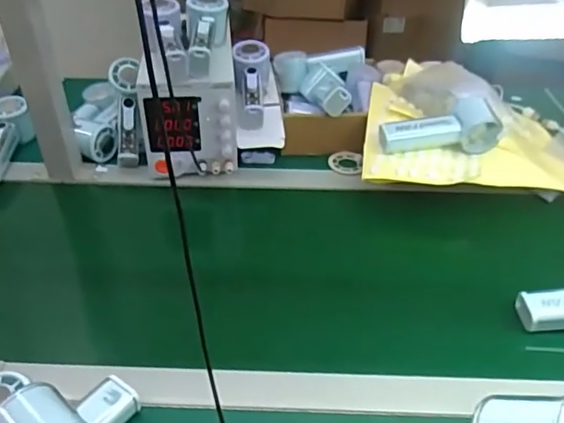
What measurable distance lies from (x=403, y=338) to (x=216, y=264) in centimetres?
33.1

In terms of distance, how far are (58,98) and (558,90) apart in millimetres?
880

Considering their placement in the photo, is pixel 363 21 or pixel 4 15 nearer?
pixel 4 15

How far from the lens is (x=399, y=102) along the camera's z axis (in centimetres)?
82.8

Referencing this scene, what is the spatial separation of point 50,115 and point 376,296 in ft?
1.878

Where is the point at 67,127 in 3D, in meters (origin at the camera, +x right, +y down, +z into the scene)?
(-0.303, -0.119, 0.738)

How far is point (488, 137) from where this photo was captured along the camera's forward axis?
0.713 meters

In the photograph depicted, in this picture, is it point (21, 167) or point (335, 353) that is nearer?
point (21, 167)

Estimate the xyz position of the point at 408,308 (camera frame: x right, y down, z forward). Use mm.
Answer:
(207, 158, 871)

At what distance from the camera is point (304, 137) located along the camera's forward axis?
2.729 feet

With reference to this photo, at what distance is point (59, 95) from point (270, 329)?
1.595 feet

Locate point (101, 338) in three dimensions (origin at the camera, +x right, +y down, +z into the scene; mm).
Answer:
(-319, 224, 925)

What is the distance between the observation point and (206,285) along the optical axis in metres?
0.834

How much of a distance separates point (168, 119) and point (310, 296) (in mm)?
381

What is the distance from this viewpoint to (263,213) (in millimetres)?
850

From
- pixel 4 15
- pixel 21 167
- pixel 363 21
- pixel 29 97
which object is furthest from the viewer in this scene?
pixel 363 21

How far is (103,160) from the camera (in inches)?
31.13

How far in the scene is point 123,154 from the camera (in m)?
0.771

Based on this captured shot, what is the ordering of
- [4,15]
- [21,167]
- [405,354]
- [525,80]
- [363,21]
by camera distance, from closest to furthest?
[4,15], [21,167], [405,354], [525,80], [363,21]

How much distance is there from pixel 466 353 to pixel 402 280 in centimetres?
14.8

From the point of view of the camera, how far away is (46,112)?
2.305 ft

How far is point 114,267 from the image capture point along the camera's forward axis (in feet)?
2.900

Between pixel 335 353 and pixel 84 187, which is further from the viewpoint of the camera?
pixel 335 353
